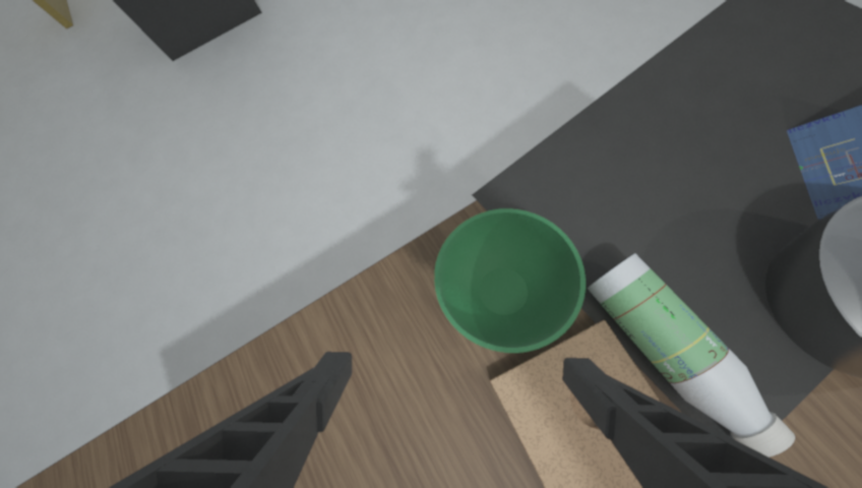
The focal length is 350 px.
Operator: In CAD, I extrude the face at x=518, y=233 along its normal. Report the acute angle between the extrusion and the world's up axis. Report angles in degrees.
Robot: 64
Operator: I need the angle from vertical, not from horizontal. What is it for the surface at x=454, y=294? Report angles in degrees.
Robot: 36
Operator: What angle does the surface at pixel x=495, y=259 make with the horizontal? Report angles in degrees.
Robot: 37
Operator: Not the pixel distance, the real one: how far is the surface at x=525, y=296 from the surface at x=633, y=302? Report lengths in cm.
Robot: 8
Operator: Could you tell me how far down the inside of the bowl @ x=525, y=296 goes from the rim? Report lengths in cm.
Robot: 5
